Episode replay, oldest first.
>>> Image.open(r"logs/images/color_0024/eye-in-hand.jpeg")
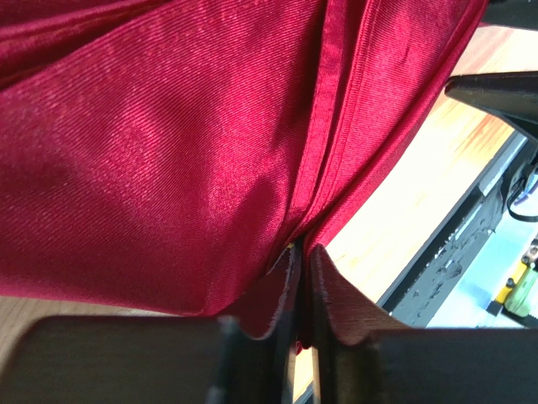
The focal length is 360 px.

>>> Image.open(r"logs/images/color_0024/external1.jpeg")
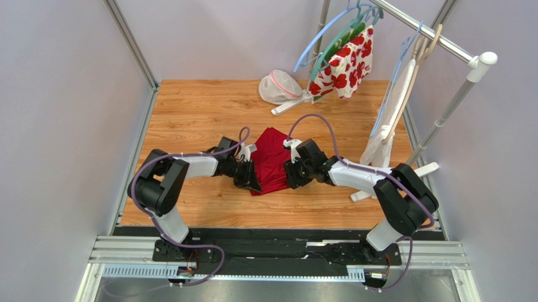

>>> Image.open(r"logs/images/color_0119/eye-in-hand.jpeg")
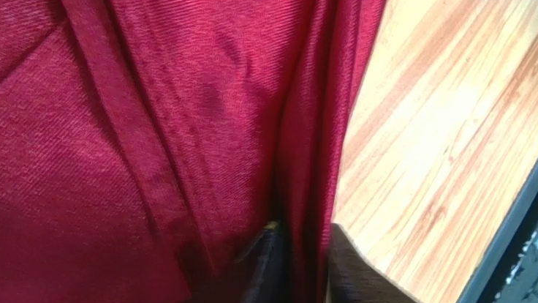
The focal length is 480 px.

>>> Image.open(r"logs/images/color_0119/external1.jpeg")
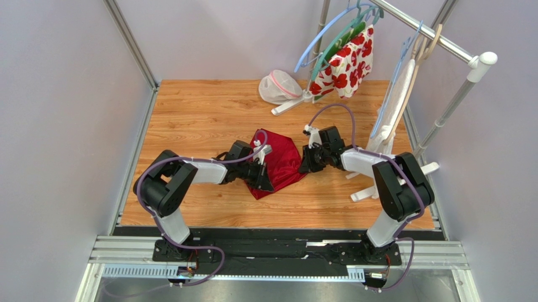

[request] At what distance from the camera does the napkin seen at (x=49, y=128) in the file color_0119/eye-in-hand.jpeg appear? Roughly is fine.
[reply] I'd estimate 11 centimeters.
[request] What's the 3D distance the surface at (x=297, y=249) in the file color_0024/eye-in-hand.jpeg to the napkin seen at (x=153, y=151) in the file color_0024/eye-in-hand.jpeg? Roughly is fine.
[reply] My estimate is 7 centimeters.
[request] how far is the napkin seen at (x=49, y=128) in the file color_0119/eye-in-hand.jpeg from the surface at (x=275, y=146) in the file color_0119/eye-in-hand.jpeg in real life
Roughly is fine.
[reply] Roughly 6 centimeters in a straight line.
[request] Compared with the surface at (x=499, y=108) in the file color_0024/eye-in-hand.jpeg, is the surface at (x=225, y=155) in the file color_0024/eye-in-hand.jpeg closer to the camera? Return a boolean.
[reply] True
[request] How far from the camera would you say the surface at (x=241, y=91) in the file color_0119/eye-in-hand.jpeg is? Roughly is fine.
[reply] About 13 centimeters.
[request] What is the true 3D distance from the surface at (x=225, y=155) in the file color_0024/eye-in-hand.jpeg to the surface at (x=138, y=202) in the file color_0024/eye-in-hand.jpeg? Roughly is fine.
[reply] That's roughly 3 centimeters.
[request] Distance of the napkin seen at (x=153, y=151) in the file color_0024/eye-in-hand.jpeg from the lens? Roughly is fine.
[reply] Depth: 10 centimeters.
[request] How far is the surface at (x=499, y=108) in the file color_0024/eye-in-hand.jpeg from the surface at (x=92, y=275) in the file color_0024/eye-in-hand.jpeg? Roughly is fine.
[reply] About 17 centimeters.
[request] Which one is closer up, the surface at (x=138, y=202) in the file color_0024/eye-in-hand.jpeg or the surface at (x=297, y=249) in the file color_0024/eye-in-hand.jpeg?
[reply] Looks like the surface at (x=138, y=202) in the file color_0024/eye-in-hand.jpeg.
